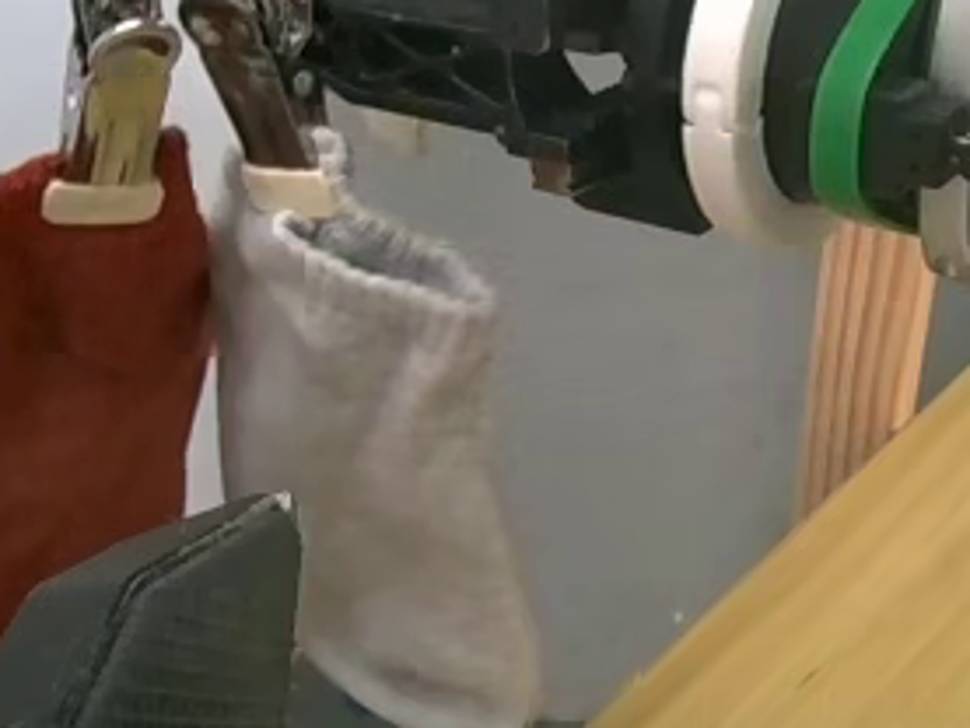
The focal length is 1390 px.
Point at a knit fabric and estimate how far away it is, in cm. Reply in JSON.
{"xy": [75, 327], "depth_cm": 26.6}
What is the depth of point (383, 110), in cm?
24.9
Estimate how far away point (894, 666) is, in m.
0.454
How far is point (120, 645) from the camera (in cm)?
7.6
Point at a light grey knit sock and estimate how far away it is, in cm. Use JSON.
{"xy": [355, 323], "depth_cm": 26.6}
